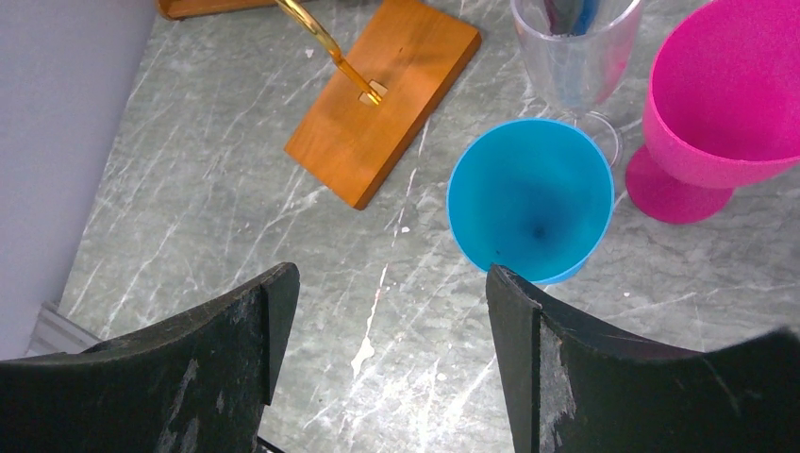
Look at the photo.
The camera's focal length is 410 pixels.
Horizontally in the camera view, the space between the blue cup at (531, 181) and the pink cup at (721, 118) lies on which side of the pink cup at (721, 118), left or right?

Left.

To help a person at the camera spot the blue cup at (531, 181), should I tell them it's left or right of the pink cup at (721, 118)?

Left.

